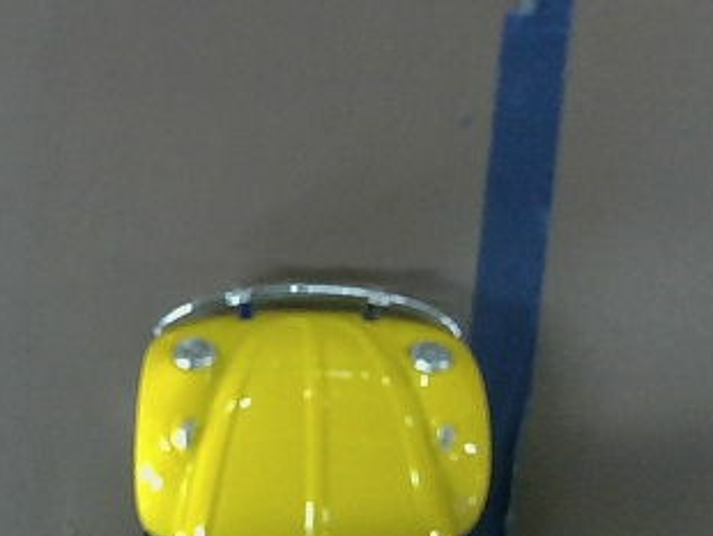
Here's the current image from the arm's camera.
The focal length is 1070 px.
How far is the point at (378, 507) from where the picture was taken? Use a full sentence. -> The point at (378, 507) appears at a camera distance of 0.135 m.
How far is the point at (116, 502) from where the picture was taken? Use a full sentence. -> The point at (116, 502) appears at a camera distance of 0.159 m.
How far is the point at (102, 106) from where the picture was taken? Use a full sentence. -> The point at (102, 106) appears at a camera distance of 0.153 m.
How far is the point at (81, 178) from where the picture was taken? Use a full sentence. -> The point at (81, 178) appears at a camera distance of 0.154 m.
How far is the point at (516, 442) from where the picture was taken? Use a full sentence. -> The point at (516, 442) appears at a camera distance of 0.167 m.
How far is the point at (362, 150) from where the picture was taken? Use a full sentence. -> The point at (362, 150) appears at a camera distance of 0.159 m.
